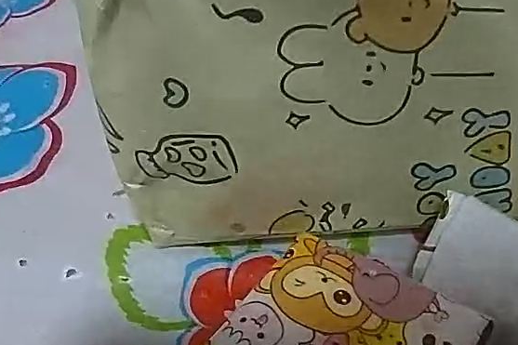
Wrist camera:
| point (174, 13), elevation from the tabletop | 7.8cm |
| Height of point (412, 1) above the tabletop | 7.8cm |
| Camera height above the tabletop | 12.5cm |
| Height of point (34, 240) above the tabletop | 0.0cm |
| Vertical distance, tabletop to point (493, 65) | 6.2cm |
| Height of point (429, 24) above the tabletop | 7.2cm |
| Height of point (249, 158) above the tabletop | 3.9cm |
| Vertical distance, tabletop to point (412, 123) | 4.6cm |
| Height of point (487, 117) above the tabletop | 4.7cm |
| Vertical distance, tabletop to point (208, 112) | 5.4cm |
